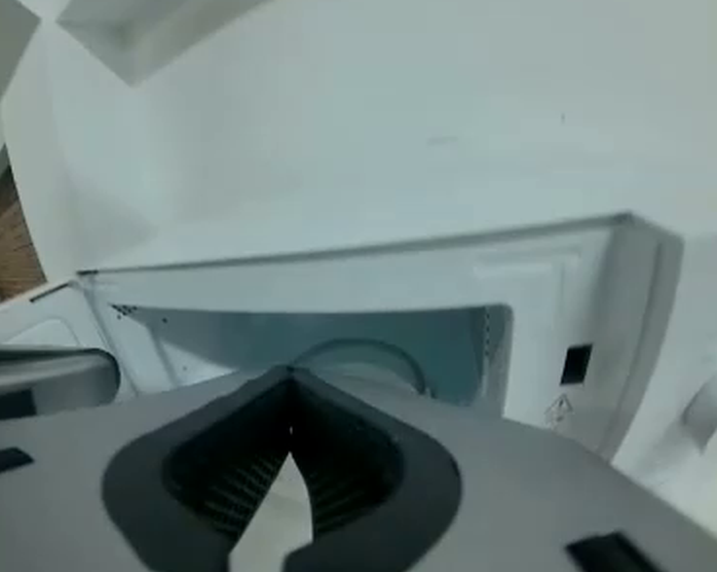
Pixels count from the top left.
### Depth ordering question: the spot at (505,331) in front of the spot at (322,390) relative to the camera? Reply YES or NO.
NO

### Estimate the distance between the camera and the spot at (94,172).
Approximately 37.6 cm.

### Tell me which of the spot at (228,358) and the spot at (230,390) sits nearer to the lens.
I'd say the spot at (230,390).

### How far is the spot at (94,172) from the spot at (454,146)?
That's roughly 61.7 cm.

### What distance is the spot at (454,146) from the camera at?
The camera is 37.1 cm from the spot at (454,146).

